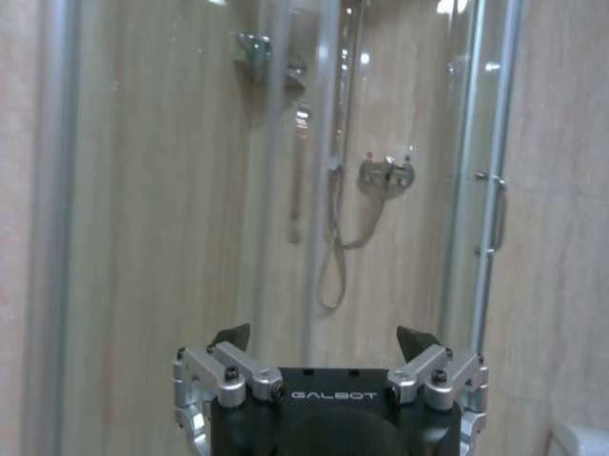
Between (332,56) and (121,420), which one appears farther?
(332,56)

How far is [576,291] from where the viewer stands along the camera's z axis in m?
1.161

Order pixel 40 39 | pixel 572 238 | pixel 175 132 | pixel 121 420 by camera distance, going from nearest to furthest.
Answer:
pixel 40 39, pixel 121 420, pixel 175 132, pixel 572 238

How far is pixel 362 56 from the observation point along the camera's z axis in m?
1.273

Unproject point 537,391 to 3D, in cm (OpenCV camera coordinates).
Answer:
(86.0, 46.0, 118.6)

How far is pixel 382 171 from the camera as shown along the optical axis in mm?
1221

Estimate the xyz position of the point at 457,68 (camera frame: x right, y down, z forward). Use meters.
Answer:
(0.575, -0.478, 1.225)

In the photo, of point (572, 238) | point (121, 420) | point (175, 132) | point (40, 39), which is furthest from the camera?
point (572, 238)

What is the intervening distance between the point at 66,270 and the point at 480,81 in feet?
4.451

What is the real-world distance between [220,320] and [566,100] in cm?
145.5

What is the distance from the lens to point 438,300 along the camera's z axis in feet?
4.064

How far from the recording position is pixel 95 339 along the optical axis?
625 mm

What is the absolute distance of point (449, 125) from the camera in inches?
48.40

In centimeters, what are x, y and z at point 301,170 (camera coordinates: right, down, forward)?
(-4.0, -19.3, 132.8)

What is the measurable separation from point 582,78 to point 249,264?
1382mm

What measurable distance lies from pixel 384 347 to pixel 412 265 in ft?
0.901

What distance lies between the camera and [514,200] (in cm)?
114.9

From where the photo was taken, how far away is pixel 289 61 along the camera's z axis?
4.227 feet

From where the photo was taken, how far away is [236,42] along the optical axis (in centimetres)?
114.3

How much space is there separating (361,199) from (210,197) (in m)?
0.591

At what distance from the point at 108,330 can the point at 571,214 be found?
1.501 meters

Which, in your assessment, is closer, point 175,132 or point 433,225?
point 175,132
